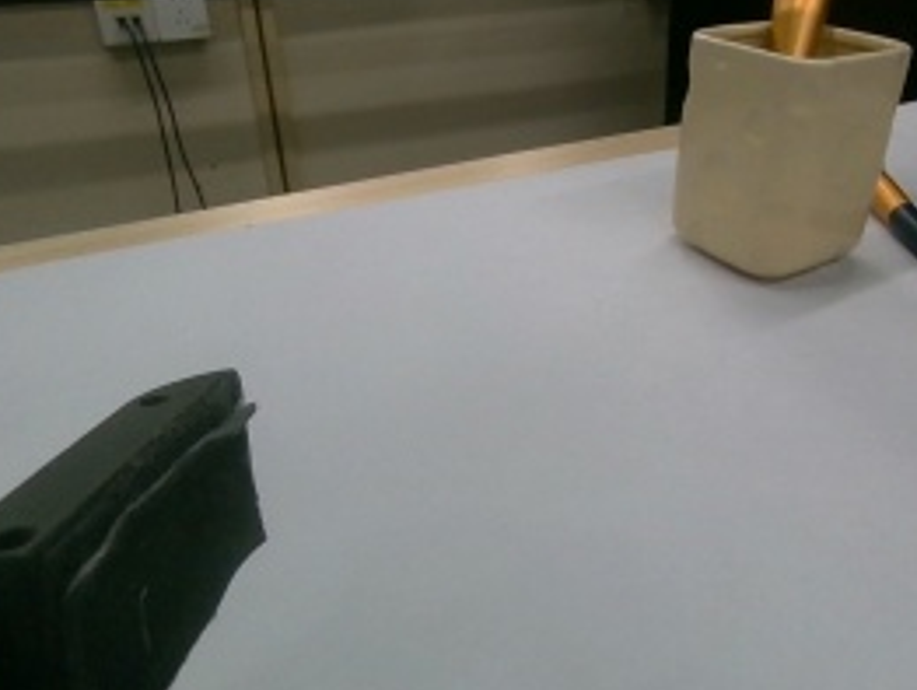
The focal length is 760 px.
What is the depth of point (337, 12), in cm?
145.2
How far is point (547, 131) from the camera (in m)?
1.844
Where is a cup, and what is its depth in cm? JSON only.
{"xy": [785, 117], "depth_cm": 33.4}
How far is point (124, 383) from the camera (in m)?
0.305
